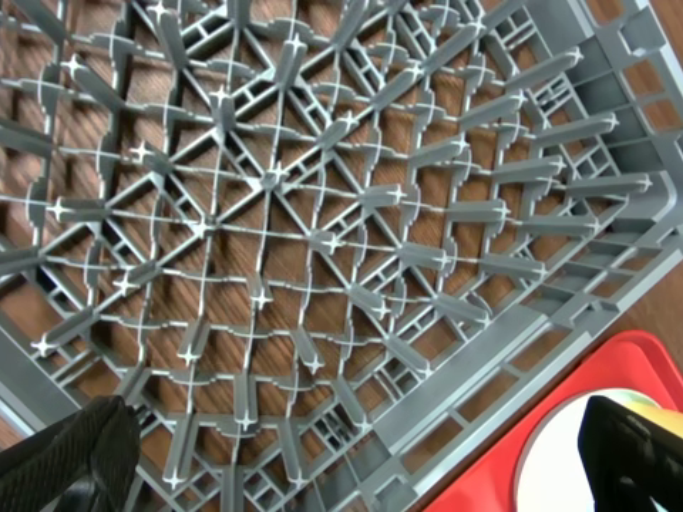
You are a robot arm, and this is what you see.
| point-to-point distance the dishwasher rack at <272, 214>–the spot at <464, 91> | 18.7 cm |
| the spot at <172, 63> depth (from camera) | 31.5 cm |
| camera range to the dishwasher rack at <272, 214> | 35.1 cm |
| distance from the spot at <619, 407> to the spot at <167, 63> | 34.1 cm |
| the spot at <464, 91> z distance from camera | 37.6 cm |
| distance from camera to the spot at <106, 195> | 32.5 cm |
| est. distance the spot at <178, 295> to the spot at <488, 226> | 25.5 cm |
